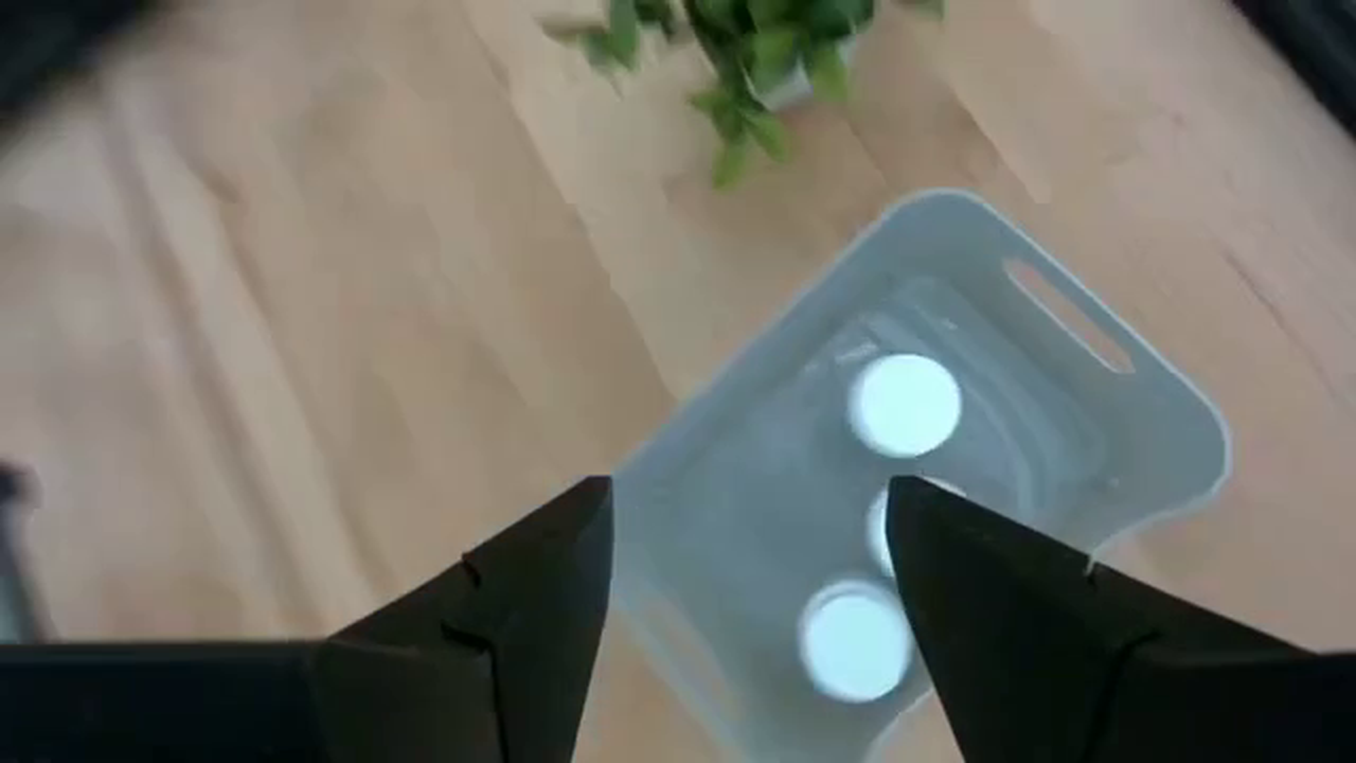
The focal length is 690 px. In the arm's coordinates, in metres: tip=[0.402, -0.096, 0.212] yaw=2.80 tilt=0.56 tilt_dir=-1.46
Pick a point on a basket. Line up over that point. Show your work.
Basket: at (1102, 403)
Where the gripper would land: (829, 489)
Gap right in the image ≈ 0.108 m
Gap up in the image ≈ 0.033 m
Image right, in the arm's axes = (cos(yaw), sin(yaw)) = (cos(2.80), sin(2.80)) = (-0.942, 0.335)
Image up, in the arm's axes = (-sin(yaw), cos(yaw)) = (-0.335, -0.942)
Move = gap right × image right + gap up × image up = 0.108 × (-0.942, 0.335) + 0.033 × (-0.335, -0.942) = (-0.113, 0.005) m
New position = tip + move = (0.402, -0.096) + (-0.113, 0.005) = (0.289, -0.091) m
Distance to move = √((-0.113)² + 0.005²) = 0.113 m
Lined up before moving (within 0.02 m)? 0.113 ≥ 0.02, so no
